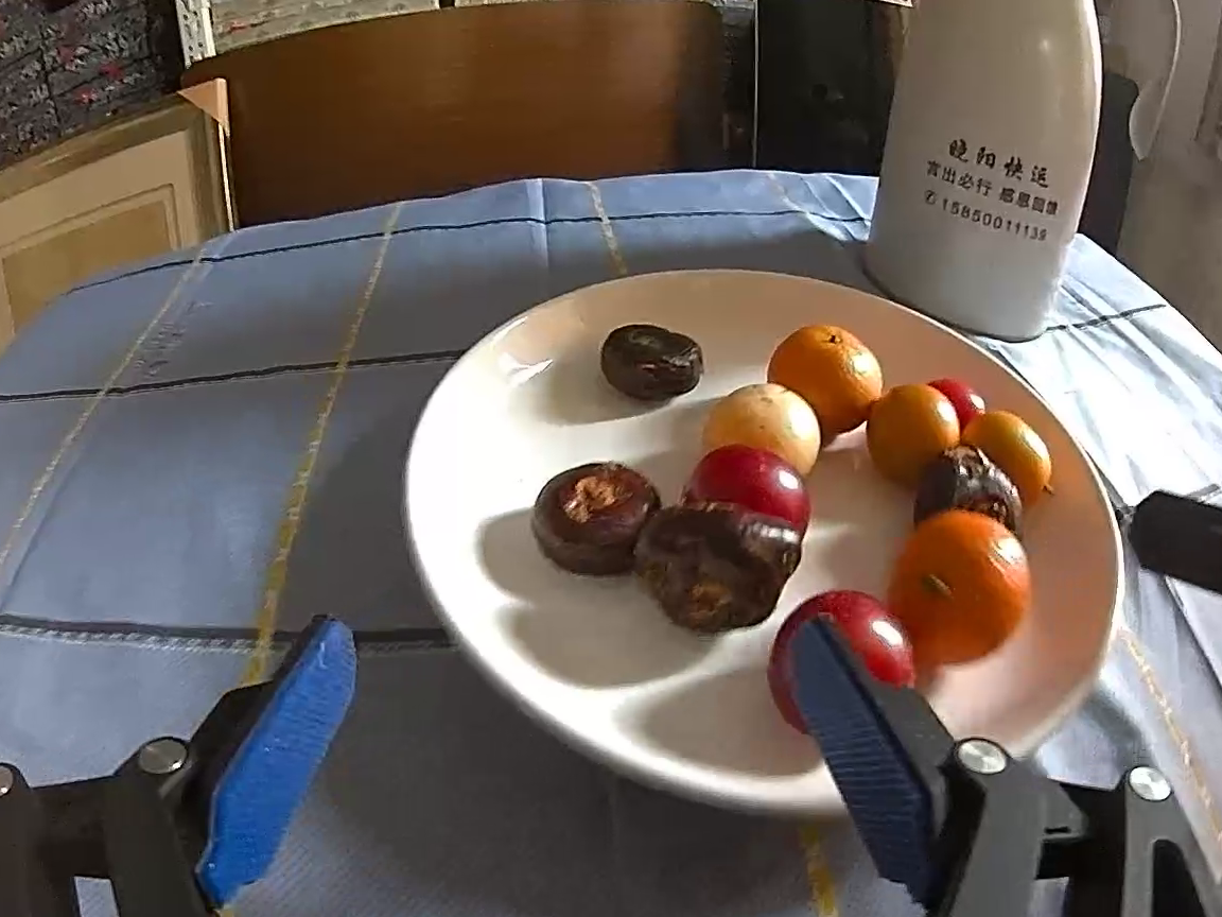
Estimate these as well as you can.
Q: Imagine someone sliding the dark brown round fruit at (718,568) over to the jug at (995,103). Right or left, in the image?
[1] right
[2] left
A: [1]
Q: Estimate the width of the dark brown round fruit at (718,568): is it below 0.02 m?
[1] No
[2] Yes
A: [1]
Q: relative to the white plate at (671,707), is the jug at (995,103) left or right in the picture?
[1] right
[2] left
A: [1]
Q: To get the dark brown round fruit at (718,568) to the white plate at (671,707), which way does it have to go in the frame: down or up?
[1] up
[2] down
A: [2]
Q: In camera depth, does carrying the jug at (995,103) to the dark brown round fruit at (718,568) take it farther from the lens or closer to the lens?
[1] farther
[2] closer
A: [2]
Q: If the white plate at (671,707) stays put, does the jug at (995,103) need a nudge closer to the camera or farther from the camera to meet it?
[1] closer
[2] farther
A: [1]
